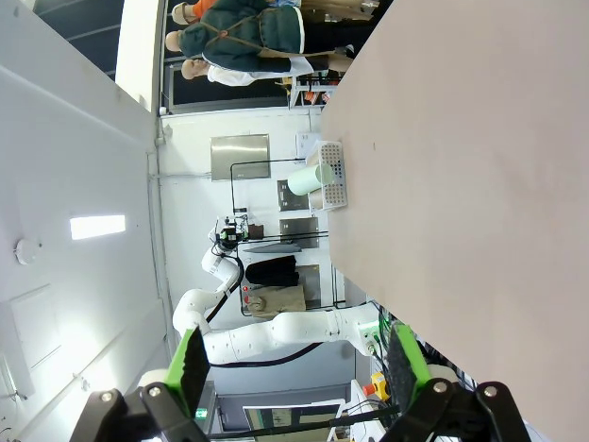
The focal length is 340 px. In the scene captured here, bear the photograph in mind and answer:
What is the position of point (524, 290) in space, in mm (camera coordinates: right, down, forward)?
(235, 69, 291)

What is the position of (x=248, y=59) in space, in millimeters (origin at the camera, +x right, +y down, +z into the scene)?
(-285, -1016, 1980)

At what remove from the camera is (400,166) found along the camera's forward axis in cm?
59.7

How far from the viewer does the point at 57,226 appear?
1995 millimetres

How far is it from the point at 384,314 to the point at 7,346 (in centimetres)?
190.7

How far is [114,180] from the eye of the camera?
297.6cm

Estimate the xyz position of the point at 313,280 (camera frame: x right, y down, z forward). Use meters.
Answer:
(0.254, 0.784, 4.445)

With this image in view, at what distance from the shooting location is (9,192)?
4.870 ft

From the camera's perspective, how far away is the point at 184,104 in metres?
4.082

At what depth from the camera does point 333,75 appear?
3053 millimetres

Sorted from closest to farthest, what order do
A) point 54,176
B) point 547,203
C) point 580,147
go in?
point 580,147, point 547,203, point 54,176

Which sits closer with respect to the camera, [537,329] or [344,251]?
[537,329]

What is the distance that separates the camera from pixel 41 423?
1.385 m

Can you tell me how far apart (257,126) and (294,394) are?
3730 mm

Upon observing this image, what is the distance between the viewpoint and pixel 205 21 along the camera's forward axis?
1.847 m

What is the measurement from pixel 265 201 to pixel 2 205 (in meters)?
3.182

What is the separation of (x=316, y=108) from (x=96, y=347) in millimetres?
3729

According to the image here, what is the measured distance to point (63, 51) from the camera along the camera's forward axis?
1.890 meters

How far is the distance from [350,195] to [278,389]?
4284 mm

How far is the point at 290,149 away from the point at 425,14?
3.965 metres

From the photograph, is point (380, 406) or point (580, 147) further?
point (380, 406)

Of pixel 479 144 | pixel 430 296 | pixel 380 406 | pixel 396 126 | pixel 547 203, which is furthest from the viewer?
pixel 380 406
